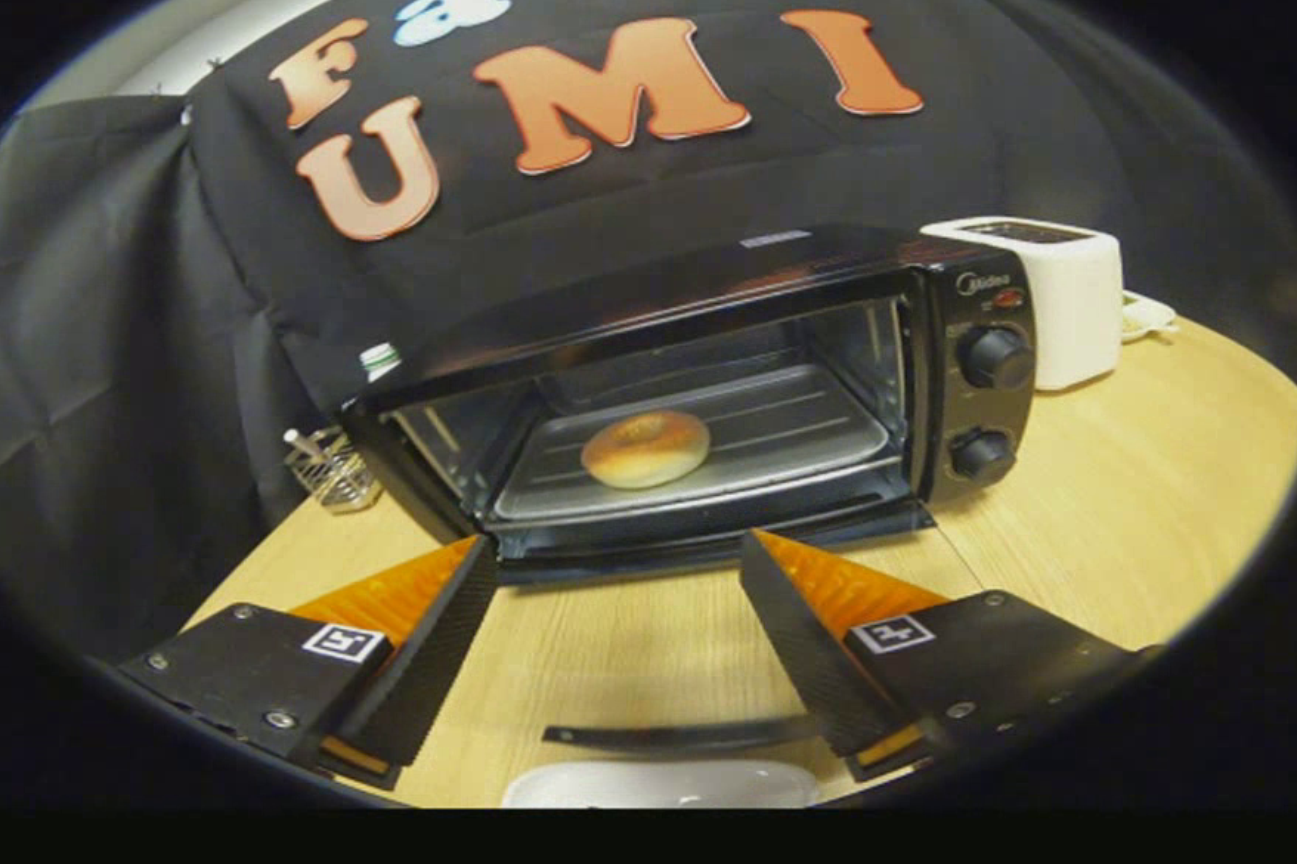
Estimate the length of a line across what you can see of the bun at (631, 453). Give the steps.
Physical size ≈ 7.5 cm
Opposite edges: (583, 466), (709, 434)
Apparent size = √((709 - 583)² + (466 - 434)²) = 130 px
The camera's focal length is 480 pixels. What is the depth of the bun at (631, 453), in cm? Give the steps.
Distance = focal length · physical size / apparent size = 480 · 7.5 / 130 = 27.7 cm
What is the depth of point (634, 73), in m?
0.560
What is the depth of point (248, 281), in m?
0.756
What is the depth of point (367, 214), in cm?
70.4
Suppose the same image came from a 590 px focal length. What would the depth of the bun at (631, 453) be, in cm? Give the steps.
Distance = focal length · physical size / apparent size = 590 · 7.5 / 130 = 34.0 cm
